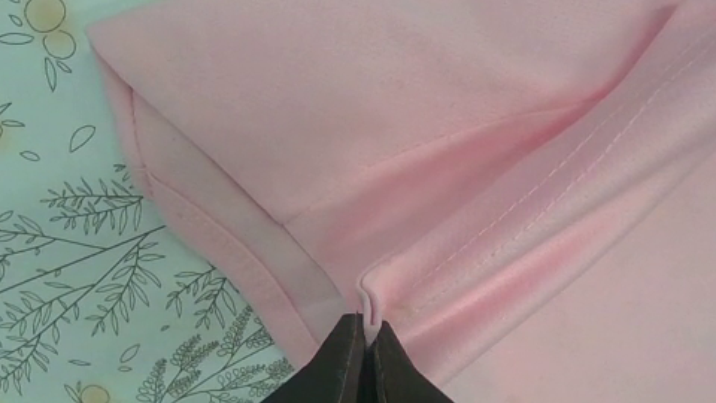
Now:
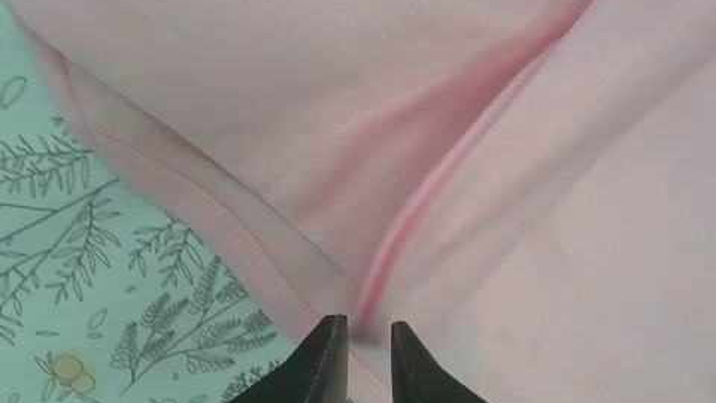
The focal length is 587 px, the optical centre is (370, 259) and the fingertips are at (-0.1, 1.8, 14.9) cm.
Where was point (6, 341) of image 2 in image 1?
[40, 366]
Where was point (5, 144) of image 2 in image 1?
[67, 184]
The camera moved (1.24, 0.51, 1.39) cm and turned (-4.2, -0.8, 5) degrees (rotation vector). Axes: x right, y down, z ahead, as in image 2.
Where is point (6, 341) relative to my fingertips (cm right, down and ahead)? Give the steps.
In image 1: (40, 366)
Lens distortion: small
Without the rotation = (40, 366) rotated by (4.2, 0.8, -5) degrees = (63, 349)
Shift in x = 63 - 6 = 57 px
Pixels from centre = 63 - 370 = -307 px
Depth = (focal length × move right - pixels from centre × move ahead) / shift = (587 × 1.24 - (-307) × 1.39) / 57 = (727.88 - (-426.73)) / 57 = 1154.61 / 57 = 20.3 cm
Right of the camera ≈ -12.7 cm
Down from the camera ≈ 2.9 cm
Offset = (right, down, depth) - fingertips = (-12.7, 2.9, 20.3) - (-0.1, 1.8, 14.9) = (-12.6, 1.1, 5.4) cm
Between the fingers? no
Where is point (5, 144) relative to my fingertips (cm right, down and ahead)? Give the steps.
In image 1: (67, 184)
Lens distortion: small
Without the rotation = (67, 184) rotated by (4.2, 0.8, -5) degrees = (67, 167)
Shift in x = 67 - 5 = 62 px
Pixels from centre = 67 - 370 = -303 px
Depth = (focal length × move right - pixels from centre × move ahead) / shift = (587 × 1.24 - (-303) × 1.39) / 62 = (727.88 - (-421.17)) / 62 = 1149.05 / 62 = 18.5 cm
Right of the camera ≈ -11.7 cm
Down from the camera ≈ -3.7 cm
Offset = (right, down, depth) - fingertips = (-11.7, -3.7, 18.5) - (-0.1, 1.8, 14.9) = (-11.6, -5.5, 3.6) cm
Between the fingers? no
